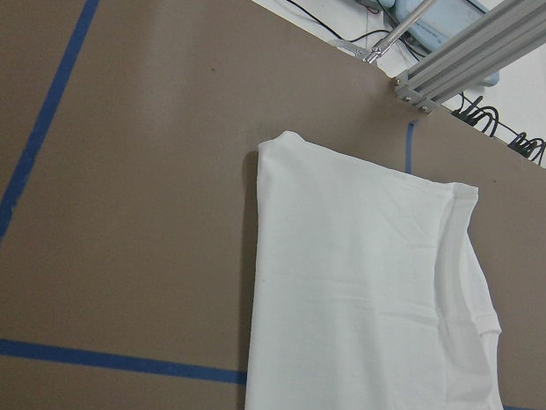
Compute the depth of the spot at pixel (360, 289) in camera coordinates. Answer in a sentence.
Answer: From where the picture was taken, the spot at pixel (360, 289) is about 43.9 centimeters away.
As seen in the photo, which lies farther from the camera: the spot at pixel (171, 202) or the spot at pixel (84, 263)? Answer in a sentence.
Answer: Between the spot at pixel (171, 202) and the spot at pixel (84, 263), the greater distance from the camera belongs to the spot at pixel (171, 202).
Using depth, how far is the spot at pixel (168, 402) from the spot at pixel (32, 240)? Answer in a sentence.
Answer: The estimated distance from the spot at pixel (32, 240) to the spot at pixel (168, 402) is 15.5 centimeters.
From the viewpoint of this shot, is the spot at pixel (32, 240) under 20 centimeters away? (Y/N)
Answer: N.
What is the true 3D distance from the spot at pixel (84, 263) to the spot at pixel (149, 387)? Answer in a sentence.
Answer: Going straight from the spot at pixel (84, 263) to the spot at pixel (149, 387) covers 10.4 centimeters.
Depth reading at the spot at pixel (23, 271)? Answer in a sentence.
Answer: Along the camera's viewing axis, the spot at pixel (23, 271) is 28.0 centimeters out.
